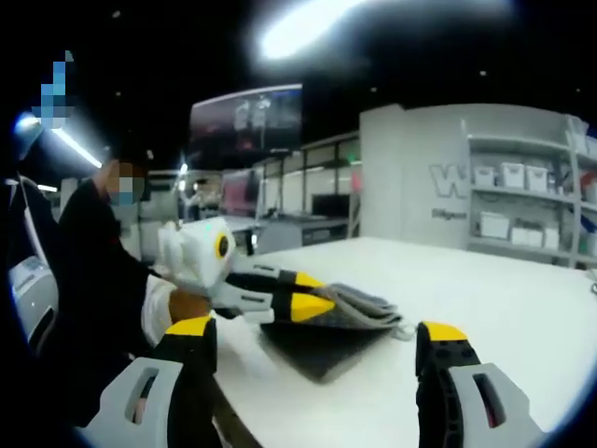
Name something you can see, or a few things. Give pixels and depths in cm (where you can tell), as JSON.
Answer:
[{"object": "white table", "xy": [484, 300]}, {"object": "folded towel", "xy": [350, 313], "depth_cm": 20.5}]

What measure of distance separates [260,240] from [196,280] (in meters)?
2.889

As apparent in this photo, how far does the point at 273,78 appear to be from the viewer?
6.994ft

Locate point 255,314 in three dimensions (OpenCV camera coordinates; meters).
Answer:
(-0.057, 0.082, 0.183)

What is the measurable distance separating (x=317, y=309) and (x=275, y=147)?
2.432 ft

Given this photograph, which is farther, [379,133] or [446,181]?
[379,133]

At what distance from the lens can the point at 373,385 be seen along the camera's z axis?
18.4cm

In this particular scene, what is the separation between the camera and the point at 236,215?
2.850ft

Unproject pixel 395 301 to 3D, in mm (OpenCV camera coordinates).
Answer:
(198, 161, 419)

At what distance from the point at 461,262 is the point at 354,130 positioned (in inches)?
145.03

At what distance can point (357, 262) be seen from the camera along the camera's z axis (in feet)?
2.434

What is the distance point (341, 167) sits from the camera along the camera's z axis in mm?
3939

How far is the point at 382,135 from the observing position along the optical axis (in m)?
2.603

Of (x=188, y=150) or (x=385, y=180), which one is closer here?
(x=188, y=150)

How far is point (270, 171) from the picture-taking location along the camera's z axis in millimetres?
5607

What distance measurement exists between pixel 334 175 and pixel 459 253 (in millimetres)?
3514

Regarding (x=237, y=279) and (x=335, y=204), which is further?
(x=335, y=204)

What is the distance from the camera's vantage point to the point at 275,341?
28.3cm
